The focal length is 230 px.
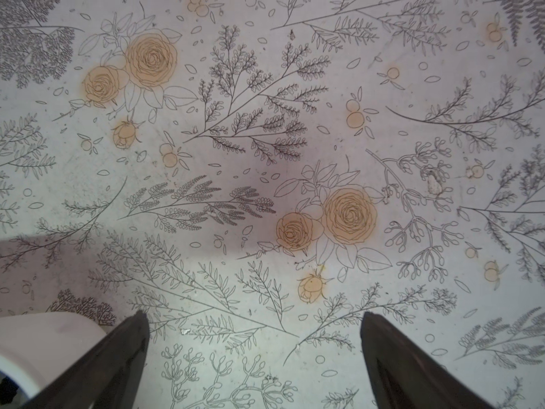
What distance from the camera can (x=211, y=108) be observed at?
0.168 m

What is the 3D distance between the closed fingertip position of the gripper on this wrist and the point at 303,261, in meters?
0.086

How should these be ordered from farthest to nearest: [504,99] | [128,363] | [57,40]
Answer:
1. [504,99]
2. [57,40]
3. [128,363]

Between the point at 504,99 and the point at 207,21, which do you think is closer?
the point at 207,21

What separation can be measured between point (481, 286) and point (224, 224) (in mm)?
197

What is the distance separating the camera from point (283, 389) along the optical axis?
175 mm

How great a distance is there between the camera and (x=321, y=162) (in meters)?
0.176

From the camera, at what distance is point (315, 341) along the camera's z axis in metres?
0.178

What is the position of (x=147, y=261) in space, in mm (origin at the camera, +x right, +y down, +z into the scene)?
(-93, 39, 164)

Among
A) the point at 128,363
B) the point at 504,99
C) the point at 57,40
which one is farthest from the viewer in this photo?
the point at 504,99

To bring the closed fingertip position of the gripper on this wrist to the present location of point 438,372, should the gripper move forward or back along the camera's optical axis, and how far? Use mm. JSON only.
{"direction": "back", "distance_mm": 25}

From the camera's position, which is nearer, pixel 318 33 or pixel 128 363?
pixel 128 363

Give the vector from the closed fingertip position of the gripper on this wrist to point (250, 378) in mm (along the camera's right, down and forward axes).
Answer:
(-9, 72, 77)

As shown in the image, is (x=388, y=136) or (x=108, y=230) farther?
(x=388, y=136)

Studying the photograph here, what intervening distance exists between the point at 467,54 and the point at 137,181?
0.266 m

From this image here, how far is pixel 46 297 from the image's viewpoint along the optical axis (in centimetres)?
15.6

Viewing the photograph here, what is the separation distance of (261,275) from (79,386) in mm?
121

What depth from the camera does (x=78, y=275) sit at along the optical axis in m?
0.158

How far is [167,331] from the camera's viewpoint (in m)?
0.165

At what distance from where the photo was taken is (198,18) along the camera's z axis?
0.166 m

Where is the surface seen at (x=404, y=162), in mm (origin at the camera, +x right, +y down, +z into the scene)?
(98, -30, 182)

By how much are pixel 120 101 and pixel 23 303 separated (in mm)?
157

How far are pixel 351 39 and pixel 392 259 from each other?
6.20 inches

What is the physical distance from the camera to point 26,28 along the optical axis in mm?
153

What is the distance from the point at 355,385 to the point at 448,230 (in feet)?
0.422

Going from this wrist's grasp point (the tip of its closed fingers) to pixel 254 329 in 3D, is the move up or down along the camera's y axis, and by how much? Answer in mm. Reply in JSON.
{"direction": "down", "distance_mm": 38}

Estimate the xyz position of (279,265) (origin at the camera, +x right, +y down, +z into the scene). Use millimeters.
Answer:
(4, 42, 174)
